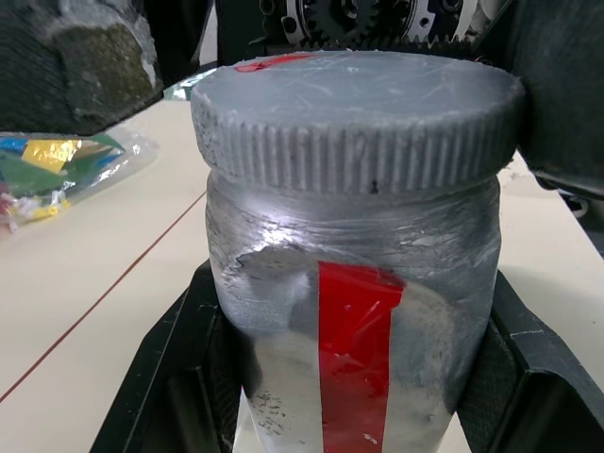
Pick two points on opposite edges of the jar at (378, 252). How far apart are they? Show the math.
Physical size ≈ 4.7 cm
Endpoints: (209, 252), (498, 252)
Size in pixels = 498 − 209 = 289 px
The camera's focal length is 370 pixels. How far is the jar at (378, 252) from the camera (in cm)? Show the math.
Distance = focal length × physical size / size in pixels = 370 × 4.7 / 289 = 6.0 cm
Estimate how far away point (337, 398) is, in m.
0.065
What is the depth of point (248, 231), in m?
0.056
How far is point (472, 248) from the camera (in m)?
0.056
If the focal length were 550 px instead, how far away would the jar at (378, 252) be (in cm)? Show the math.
Distance = focal length × physical size / size in pixels = 550 × 4.7 / 289 = 8.9 cm
